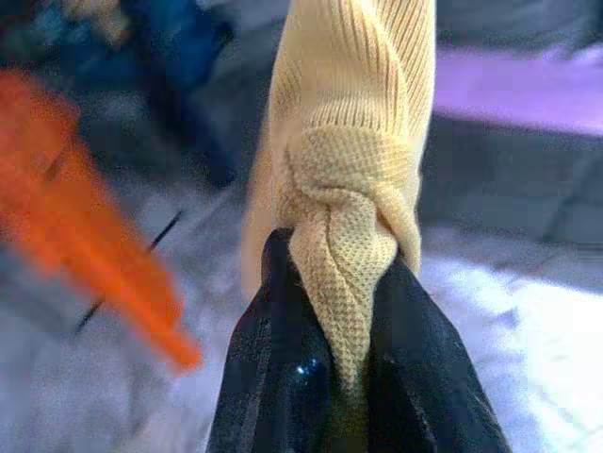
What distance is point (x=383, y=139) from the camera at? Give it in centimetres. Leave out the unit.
6.9
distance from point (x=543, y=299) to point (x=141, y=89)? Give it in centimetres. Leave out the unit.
108.8
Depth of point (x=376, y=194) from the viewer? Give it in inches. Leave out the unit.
2.6
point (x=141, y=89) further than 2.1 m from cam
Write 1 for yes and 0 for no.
0
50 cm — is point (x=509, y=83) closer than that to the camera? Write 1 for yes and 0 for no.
0
